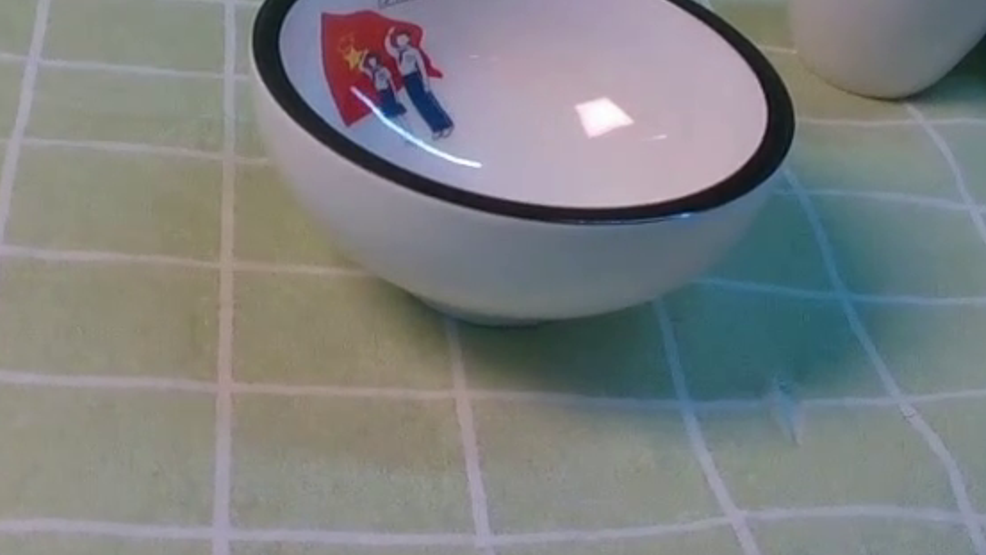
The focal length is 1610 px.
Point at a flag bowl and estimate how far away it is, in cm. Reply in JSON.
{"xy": [521, 116], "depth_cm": 37.5}
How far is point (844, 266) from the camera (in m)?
0.381
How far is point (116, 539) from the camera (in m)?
0.274
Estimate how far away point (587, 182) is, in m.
0.364
